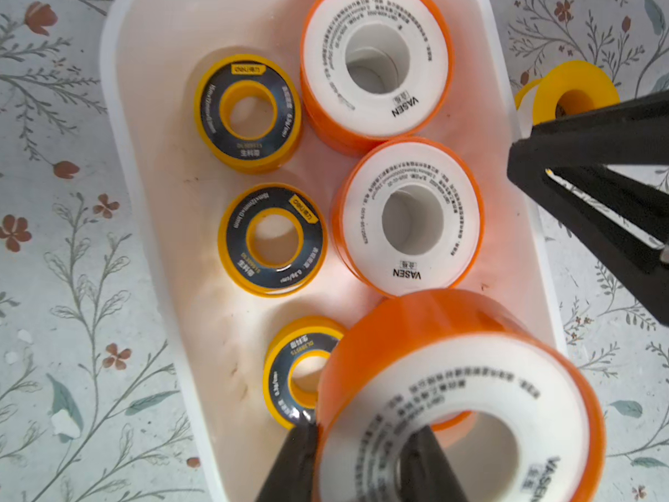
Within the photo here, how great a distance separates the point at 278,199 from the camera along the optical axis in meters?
0.20

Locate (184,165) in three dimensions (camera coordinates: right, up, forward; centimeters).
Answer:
(-7.9, 4.3, 20.7)

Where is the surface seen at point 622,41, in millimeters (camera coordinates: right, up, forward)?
(197, 134, 230)

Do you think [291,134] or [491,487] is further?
[291,134]

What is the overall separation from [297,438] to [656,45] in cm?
32.4

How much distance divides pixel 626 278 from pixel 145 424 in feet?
0.79

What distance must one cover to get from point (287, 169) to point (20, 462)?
0.664 feet

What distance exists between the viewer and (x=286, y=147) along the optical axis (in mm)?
203

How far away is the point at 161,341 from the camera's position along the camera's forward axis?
0.22m

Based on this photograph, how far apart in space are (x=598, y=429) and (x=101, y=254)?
0.766 ft

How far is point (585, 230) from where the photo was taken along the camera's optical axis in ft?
0.42

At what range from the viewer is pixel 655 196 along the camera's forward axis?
12.7cm

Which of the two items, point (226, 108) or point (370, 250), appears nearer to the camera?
point (370, 250)

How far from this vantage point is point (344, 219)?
0.580ft

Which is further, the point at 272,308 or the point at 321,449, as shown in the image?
the point at 272,308

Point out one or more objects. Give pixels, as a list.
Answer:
- orange spool [462,422]

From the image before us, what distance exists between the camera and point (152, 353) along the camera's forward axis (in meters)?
0.22

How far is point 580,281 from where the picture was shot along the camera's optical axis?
0.23 m
